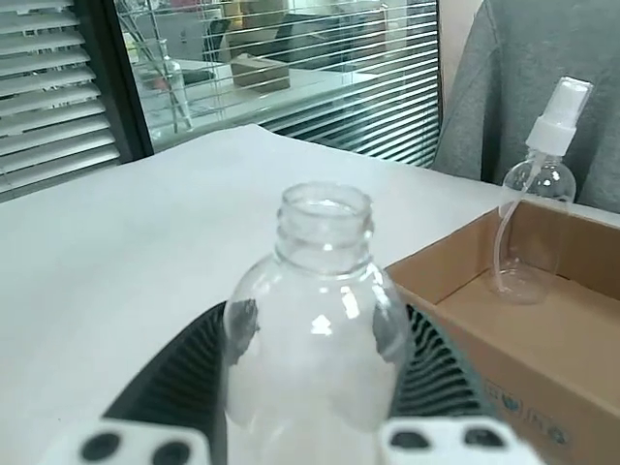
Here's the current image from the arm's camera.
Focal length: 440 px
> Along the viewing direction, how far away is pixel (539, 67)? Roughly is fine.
47 cm
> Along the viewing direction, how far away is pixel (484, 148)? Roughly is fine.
58 cm
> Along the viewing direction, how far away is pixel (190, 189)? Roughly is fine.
55 cm
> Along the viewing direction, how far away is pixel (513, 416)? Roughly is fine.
22 cm
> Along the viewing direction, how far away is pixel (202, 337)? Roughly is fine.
11 cm
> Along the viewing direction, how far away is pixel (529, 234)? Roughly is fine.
31 cm
